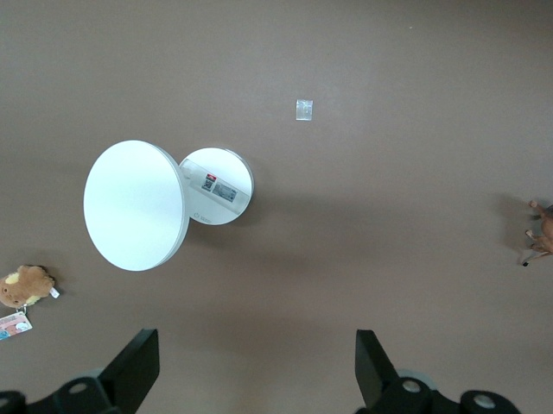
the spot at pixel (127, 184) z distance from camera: 29.4 centimeters
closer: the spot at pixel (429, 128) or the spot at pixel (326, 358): the spot at pixel (429, 128)
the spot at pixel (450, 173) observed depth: 52.9 centimeters
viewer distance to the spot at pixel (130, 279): 57.1 centimeters
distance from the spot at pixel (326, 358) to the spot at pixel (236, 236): 27.8 centimeters
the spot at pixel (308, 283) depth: 57.1 centimeters
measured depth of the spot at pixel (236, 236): 55.3 centimeters
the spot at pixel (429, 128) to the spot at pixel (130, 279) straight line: 54.9 centimeters
